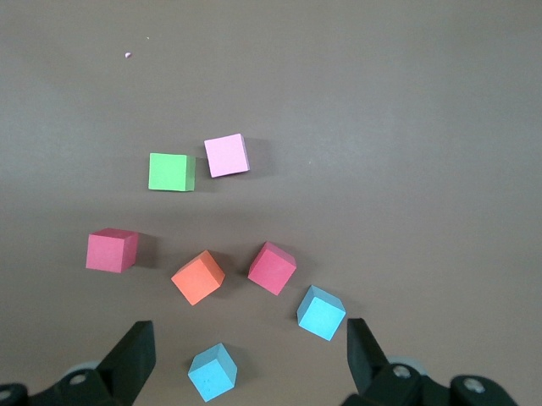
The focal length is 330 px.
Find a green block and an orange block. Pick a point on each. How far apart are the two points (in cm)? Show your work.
Green block: at (172, 172), depth ~ 52.0 cm
Orange block: at (200, 277), depth ~ 54.3 cm
Offset in the image plane ~ 17.5 cm
Depth offset = 54.3 - 52.0 = 2.3 cm
Total distance = sqrt(offset in the image plane**2 + depth offset**2) = sqrt(17.5**2 + 2.3**2) = 17.7 cm
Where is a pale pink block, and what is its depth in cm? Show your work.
Location: (226, 151)
Edge pixels: (208, 159), (245, 151)
Size in the image = sqrt((245 - 208)**2 + (159 - 151)**2) = 38 px
Physical size ~ 6.0 cm
Depth = focal length * physical size / size in the image = 330 * 6.0 / 38 = 52.1 cm
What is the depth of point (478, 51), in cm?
55.8
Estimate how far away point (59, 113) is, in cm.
57.8
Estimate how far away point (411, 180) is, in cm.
58.1
